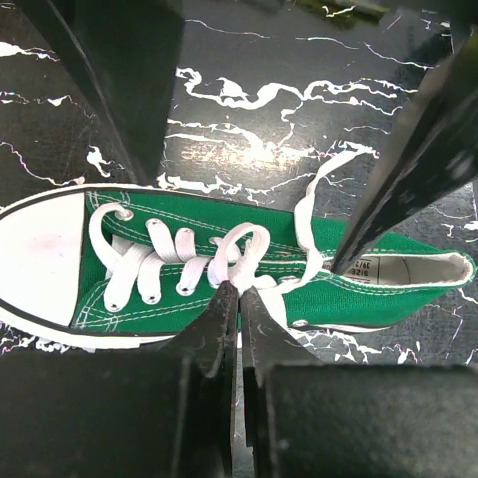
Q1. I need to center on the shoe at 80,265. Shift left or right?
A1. From what I can see, left.

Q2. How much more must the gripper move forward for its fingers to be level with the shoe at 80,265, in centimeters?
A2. 3.4cm forward.

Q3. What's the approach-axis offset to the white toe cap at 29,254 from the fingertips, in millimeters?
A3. The white toe cap at 29,254: 36mm.

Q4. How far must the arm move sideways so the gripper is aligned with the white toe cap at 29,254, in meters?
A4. 0.105m to the left to line up with the white toe cap at 29,254.

